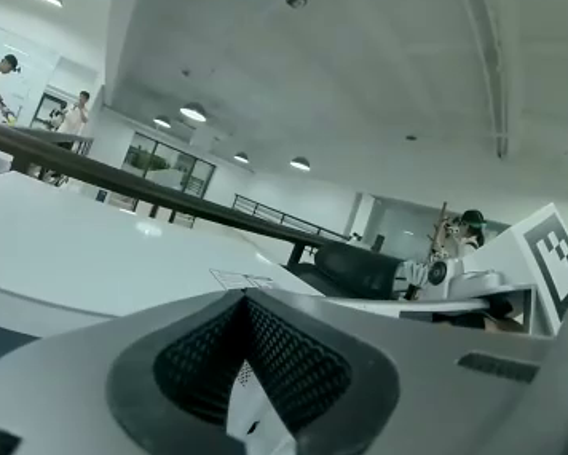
Distance between the spot at pixel (324, 358) and the spot at pixel (323, 387) please
Report lengths in cm.
The spot at pixel (324, 358) and the spot at pixel (323, 387) are 1.2 cm apart.
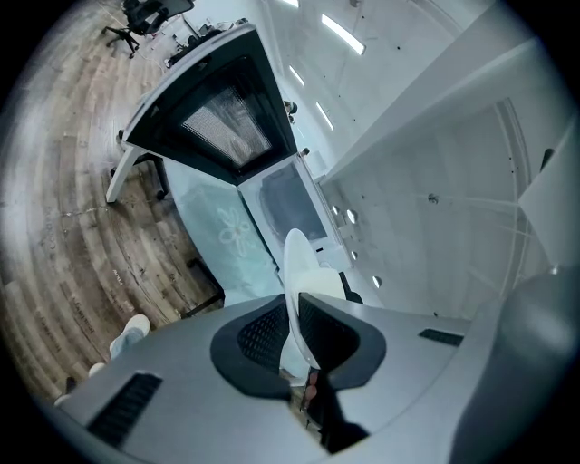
Distance between the spot at pixel (180, 228) and the spot at pixel (310, 320) please
Report lengths in cm.
The spot at pixel (180, 228) and the spot at pixel (310, 320) are 123.3 cm apart.
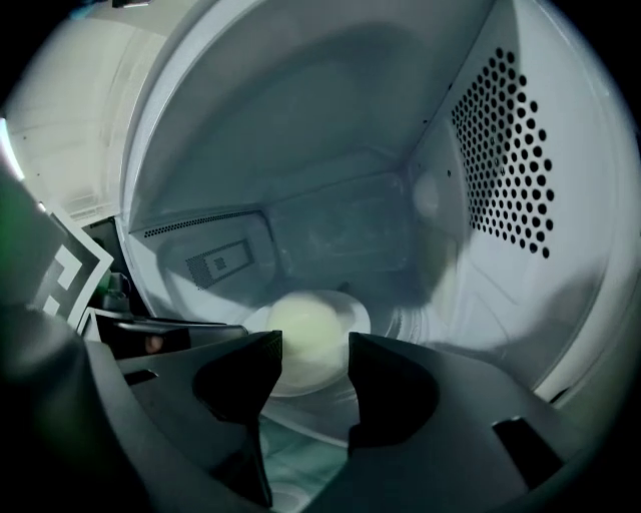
Distance between the spot at pixel (188, 212) and the spot at pixel (373, 246) please
Report lengths in cm.
The spot at pixel (188, 212) and the spot at pixel (373, 246) are 29.8 cm apart.
